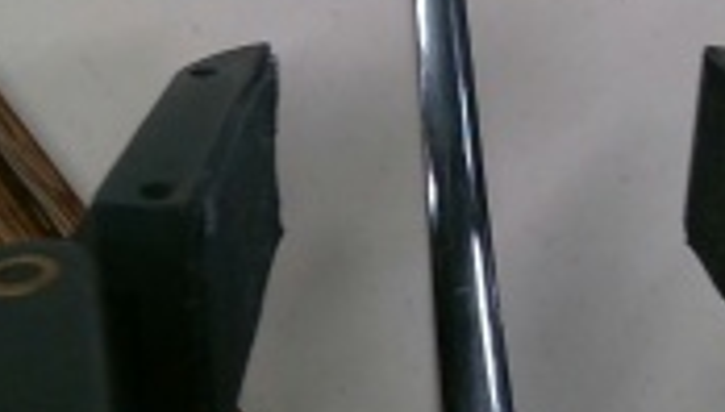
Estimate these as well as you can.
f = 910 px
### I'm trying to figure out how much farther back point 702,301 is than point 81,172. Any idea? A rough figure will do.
Looks like 0.02 m.

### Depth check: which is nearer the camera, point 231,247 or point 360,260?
Point 231,247.

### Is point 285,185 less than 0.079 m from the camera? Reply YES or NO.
NO

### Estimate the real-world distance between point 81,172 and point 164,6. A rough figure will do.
Around 0.02 m.

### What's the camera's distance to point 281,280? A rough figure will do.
Maybe 0.12 m.

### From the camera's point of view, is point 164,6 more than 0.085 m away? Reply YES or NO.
YES

